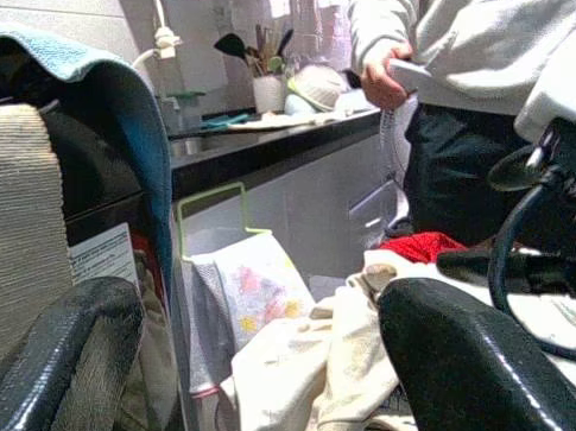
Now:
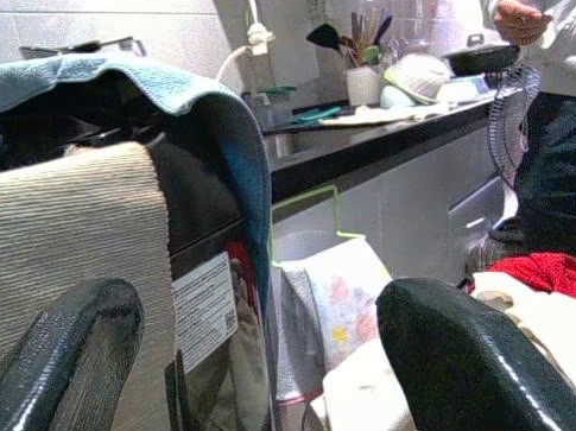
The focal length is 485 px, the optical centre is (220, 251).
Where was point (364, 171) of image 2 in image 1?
[269, 170]
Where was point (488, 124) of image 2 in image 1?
[380, 131]
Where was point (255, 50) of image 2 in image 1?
[163, 53]
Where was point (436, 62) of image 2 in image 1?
[333, 74]
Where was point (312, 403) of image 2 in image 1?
[222, 384]
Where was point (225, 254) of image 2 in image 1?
[124, 227]
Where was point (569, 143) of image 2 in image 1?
[448, 149]
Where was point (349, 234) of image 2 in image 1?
[257, 229]
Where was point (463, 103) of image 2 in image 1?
[358, 111]
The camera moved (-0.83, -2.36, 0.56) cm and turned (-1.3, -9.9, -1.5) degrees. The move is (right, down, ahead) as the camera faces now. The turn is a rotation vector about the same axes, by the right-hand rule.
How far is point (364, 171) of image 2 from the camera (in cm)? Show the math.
Same point in image 1: (269, 170)
Lens distortion: small
Without the rotation = (269, 170) rotated by (1.3, 9.9, 1.5) degrees = (359, 158)
Parallax in y = 158 − 171 = -13 px
Pixels from centre = 158 − 251 = -93 px
Depth = (focal length × move down − pixels from centre × move ahead) ÷ parallax = (485 × (-2.36) − (-93) × 0.56) ÷ (-13) = (-1144.6 − (-52.08)) ÷ (-13) = -1092.52 ÷ (-13) = 84.0 cm
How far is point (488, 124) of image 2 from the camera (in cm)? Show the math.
Same point in image 1: (380, 131)
Lens distortion: small
Without the rotation = (380, 131) rotated by (1.3, 9.9, 1.5) degrees = (485, 115)
Parallax in y = 115 − 124 = -9 px, too small to triangulate
Depth by eye ≈ 124.9 cm
